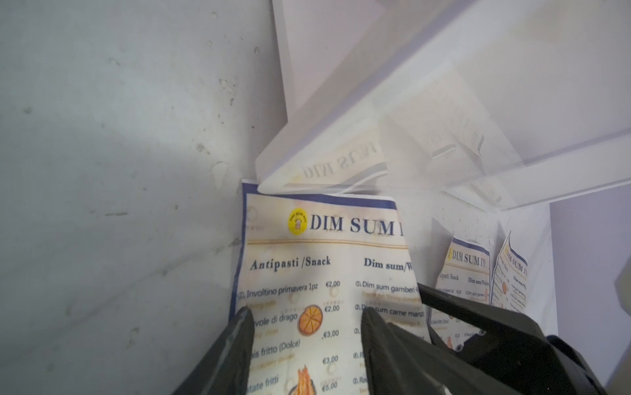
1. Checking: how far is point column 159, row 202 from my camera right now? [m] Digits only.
0.081
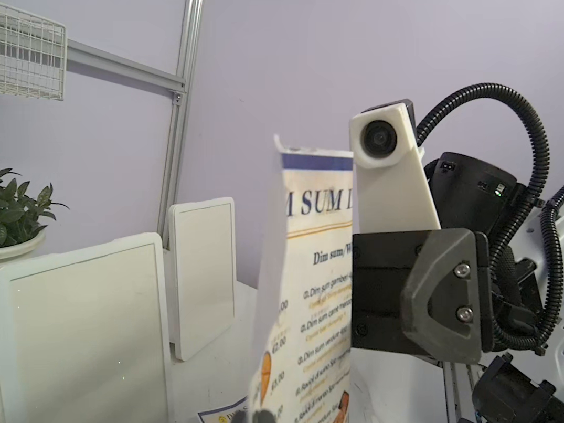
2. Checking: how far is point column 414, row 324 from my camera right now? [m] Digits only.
0.141
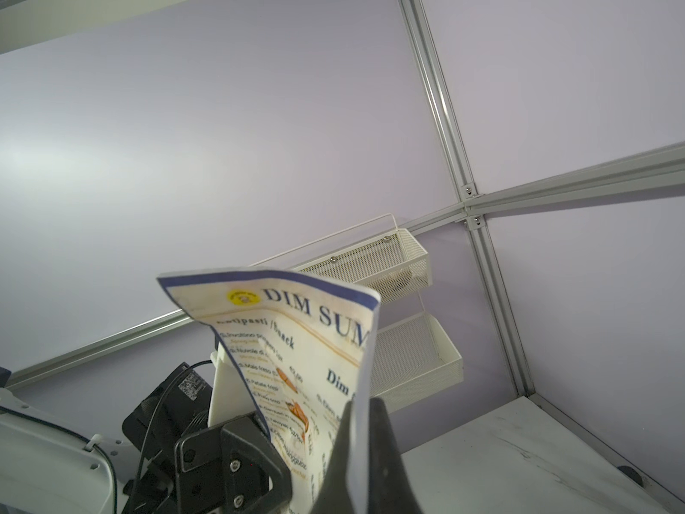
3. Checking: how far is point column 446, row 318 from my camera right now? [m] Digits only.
0.615
